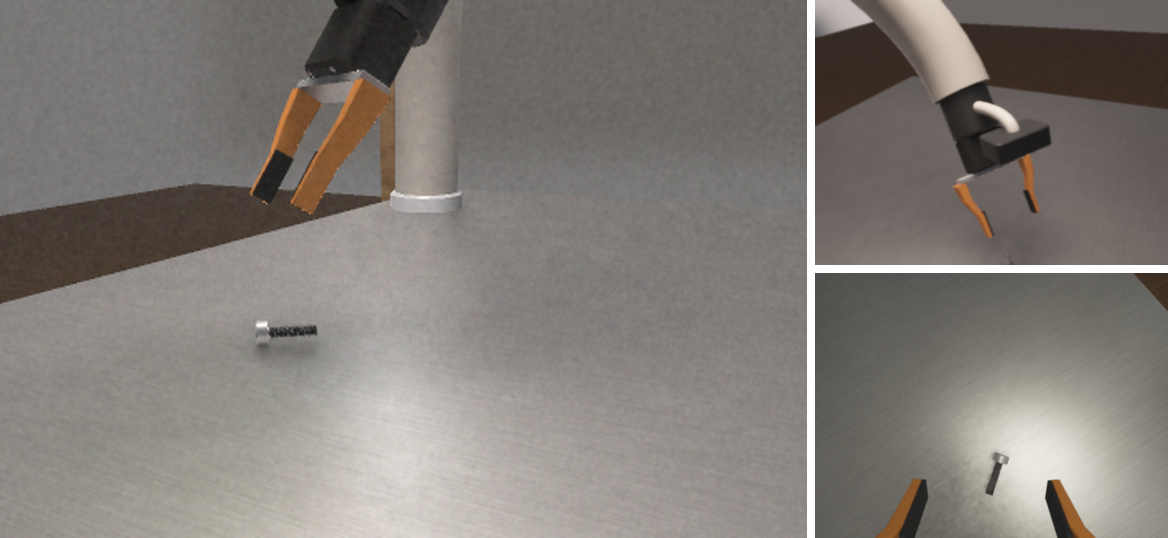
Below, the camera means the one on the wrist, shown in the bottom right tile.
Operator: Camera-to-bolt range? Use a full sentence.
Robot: The estimated depth of the bolt from the camera is 0.191 m.
